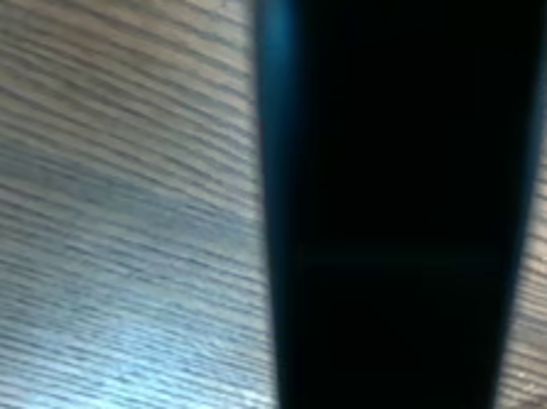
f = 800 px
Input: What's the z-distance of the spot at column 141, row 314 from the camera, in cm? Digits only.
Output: 23.7
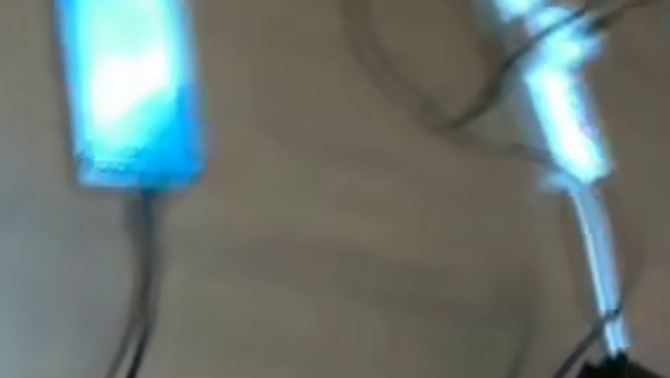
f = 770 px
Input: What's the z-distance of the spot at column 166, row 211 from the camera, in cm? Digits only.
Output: 41.5
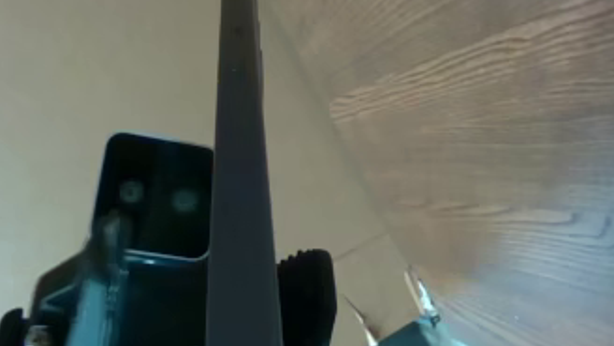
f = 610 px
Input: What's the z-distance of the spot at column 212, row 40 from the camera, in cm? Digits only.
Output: 90.8
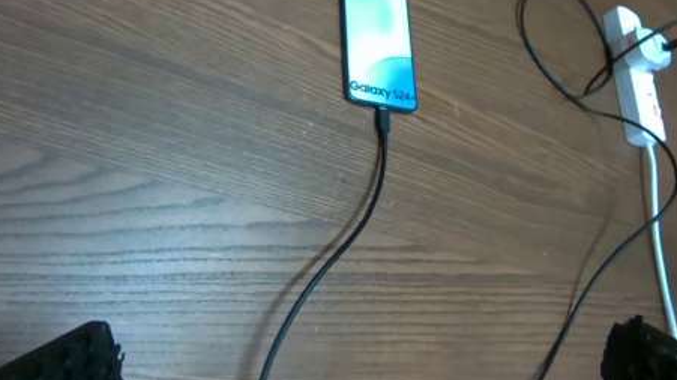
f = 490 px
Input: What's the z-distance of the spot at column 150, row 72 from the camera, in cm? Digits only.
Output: 35.0
